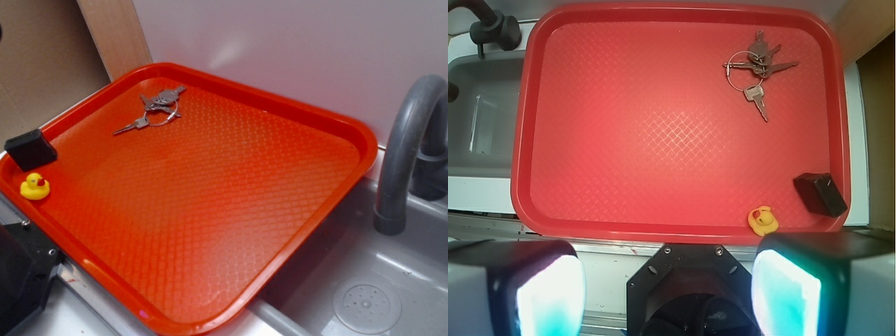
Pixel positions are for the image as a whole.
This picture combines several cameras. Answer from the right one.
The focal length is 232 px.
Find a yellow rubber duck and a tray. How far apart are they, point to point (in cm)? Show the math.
Yellow rubber duck: at (762, 220), depth ≈ 26.8 cm
Tray: at (522, 118), depth ≈ 28.5 cm
Gap across the image ≈ 32.1 cm
Depth gap = 28.5 - 26.8 = 1.7 cm
Straight-line distance = sqrt(gap across the image^2 + depth gap^2) = sqrt(32.1^2 + 1.7^2) = 32.1 cm
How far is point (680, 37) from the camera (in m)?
0.302
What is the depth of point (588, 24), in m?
0.307
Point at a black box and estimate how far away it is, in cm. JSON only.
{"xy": [819, 192], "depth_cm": 24.0}
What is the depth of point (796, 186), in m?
0.280
